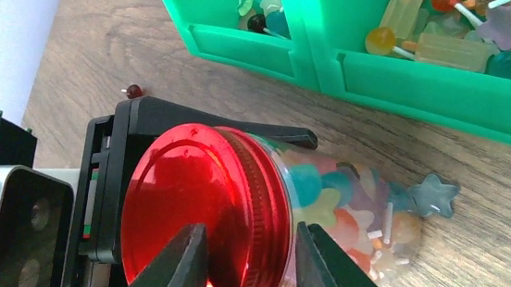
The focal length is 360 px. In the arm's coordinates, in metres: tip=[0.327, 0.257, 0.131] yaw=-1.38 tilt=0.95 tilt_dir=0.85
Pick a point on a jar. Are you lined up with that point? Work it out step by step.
Jar: at (250, 186)
Where the gripper would land, going straight down: (251, 245)
Offset right in the picture ≈ 0.003 m
Offset up in the picture ≈ 0.015 m
Picture right, in the arm's axes = (cos(yaw), sin(yaw)) = (cos(-1.38), sin(-1.38)) = (0.190, -0.982)
Picture up, in the arm's axes = (-sin(yaw), cos(yaw)) = (0.982, 0.190)
Move = offset right × picture right + offset up × picture up = 0.003 × (0.190, -0.982) + 0.015 × (0.982, 0.190) = (0.015, 0.000) m
New position = tip + move = (0.327, 0.257) + (0.015, 0.000) = (0.342, 0.257) m
Length of the move = √(0.015² + 0.000²) = 0.015 m
Lined up (within 0.02 m)? 0.015 < 0.02, so yes
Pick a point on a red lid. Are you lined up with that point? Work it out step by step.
Red lid: at (208, 175)
Where the gripper would land, going straight down: (251, 245)
Offset right in the picture ≈ -0.012 m
Offset up in the picture ≈ 0.019 m
Picture right, in the arm's axes = (cos(yaw), sin(yaw)) = (cos(-1.38), sin(-1.38)) = (0.190, -0.982)
Picture up, in the arm's axes = (-sin(yaw), cos(yaw)) = (0.982, 0.190)
Move = offset right × picture right + offset up × picture up = -0.012 × (0.190, -0.982) + 0.019 × (0.982, 0.190) = (0.016, 0.015) m
New position = tip + move = (0.327, 0.257) + (0.016, 0.015) = (0.343, 0.272) m
Length of the move = √(0.016² + 0.015²) = 0.022 m
Lined up (within 0.02 m)? 0.022 ≥ 0.02, so no
